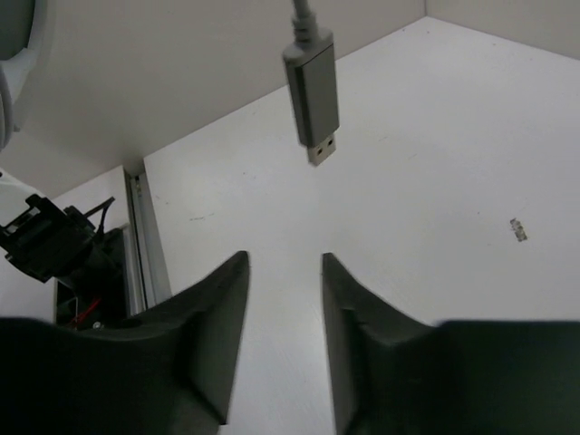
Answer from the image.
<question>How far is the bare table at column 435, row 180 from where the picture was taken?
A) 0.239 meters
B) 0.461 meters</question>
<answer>B)</answer>
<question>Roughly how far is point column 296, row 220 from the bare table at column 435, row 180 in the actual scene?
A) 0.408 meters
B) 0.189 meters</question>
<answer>B)</answer>
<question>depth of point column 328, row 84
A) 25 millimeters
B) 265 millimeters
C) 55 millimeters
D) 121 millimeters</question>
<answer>D)</answer>
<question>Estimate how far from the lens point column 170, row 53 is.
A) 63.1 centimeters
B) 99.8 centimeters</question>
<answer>A)</answer>
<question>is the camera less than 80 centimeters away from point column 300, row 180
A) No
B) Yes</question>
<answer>B)</answer>
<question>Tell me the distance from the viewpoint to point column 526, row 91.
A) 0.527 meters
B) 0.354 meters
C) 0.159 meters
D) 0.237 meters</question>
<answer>A)</answer>
